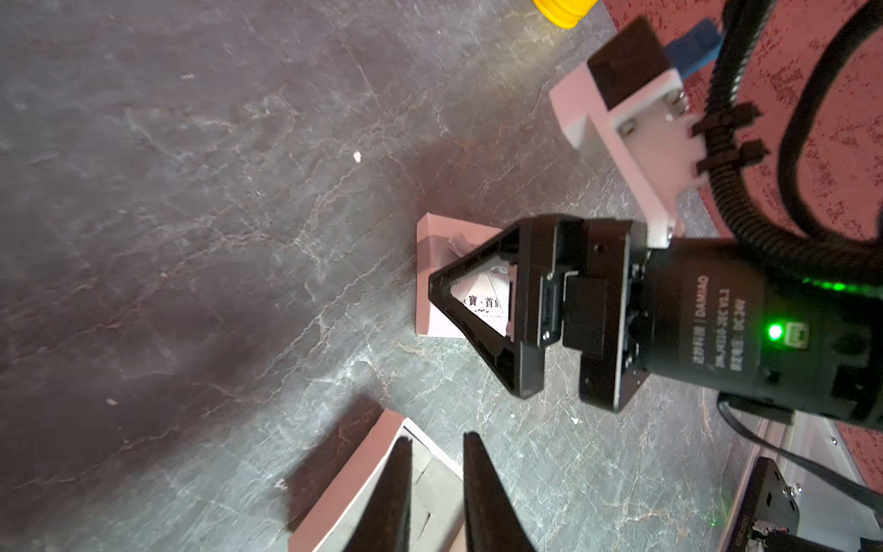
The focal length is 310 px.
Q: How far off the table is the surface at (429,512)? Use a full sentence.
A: The surface at (429,512) is 15 millimeters above the table.
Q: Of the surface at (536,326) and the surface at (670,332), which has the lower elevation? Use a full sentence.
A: The one that's lower is the surface at (536,326).
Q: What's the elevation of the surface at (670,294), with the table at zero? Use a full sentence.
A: The surface at (670,294) is 127 millimeters above the table.
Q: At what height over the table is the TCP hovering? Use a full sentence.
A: The fingertips are 95 millimeters off the table.
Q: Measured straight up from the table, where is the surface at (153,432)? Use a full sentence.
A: Relative to the table, the height of the surface at (153,432) is 0 millimeters.
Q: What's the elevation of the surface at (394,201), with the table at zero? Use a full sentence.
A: Relative to the table, the height of the surface at (394,201) is 0 millimeters.
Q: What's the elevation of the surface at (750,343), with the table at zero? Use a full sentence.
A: Measured up from the table, the surface at (750,343) is at 144 millimeters.
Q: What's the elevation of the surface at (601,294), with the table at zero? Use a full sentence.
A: Relative to the table, the height of the surface at (601,294) is 119 millimeters.
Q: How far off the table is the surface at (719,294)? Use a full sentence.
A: The surface at (719,294) is 139 millimeters above the table.
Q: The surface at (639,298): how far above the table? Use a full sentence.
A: The surface at (639,298) is 118 millimeters above the table.
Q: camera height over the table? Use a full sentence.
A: The camera is 189 millimeters above the table.
